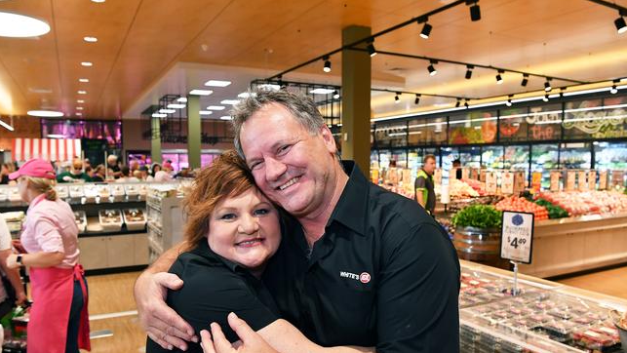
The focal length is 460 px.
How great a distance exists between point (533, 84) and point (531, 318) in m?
11.5

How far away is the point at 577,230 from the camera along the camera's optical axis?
6.85 m

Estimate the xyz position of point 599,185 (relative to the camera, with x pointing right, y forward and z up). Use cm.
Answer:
(561, 894, -18)

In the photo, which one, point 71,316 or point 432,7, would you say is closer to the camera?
point 71,316

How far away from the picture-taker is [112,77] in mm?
11102

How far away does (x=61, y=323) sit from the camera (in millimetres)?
3355

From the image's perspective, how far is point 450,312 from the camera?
1.13 m

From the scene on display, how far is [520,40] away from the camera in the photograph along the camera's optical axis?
8087mm

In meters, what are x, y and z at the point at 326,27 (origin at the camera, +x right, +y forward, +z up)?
(0.20, 7.17, 2.34)

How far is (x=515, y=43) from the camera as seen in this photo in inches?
327

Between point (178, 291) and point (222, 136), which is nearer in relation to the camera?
point (178, 291)

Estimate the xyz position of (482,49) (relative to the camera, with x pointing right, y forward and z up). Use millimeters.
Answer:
(3233, 8728, 2438)

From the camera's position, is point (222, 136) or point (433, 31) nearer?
point (433, 31)

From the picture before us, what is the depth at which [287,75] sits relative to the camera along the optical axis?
34.6 ft

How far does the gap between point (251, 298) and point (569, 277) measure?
707 cm

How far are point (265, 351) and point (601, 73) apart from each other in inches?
486

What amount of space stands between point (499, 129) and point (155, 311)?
14734mm

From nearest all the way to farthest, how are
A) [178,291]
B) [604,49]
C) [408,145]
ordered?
1. [178,291]
2. [604,49]
3. [408,145]

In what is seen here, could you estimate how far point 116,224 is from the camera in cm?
714

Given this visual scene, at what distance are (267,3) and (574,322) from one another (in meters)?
5.03

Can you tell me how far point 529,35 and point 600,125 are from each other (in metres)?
5.57

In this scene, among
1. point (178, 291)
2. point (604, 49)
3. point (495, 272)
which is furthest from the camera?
point (604, 49)

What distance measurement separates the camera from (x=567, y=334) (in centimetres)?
212
